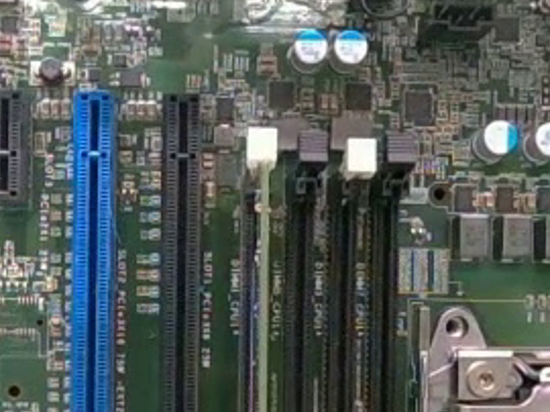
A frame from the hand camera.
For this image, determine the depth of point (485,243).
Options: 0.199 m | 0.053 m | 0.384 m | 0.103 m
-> 0.199 m
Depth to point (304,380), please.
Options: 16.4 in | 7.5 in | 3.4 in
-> 7.5 in
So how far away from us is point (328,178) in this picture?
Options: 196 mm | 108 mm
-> 196 mm
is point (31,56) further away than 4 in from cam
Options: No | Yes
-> Yes
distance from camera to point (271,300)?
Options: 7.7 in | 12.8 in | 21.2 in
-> 7.7 in
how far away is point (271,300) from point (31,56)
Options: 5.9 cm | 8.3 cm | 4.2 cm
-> 8.3 cm
